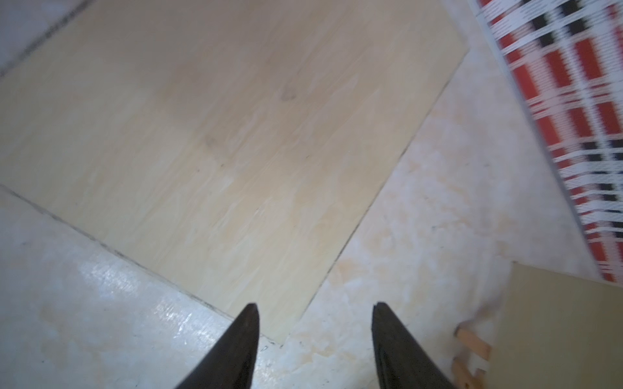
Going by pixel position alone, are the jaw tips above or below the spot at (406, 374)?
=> above
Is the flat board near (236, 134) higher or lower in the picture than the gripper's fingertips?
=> higher
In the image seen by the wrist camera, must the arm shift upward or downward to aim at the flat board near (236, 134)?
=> up
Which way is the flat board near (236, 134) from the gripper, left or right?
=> left
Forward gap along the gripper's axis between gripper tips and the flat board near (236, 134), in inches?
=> 5.9 in
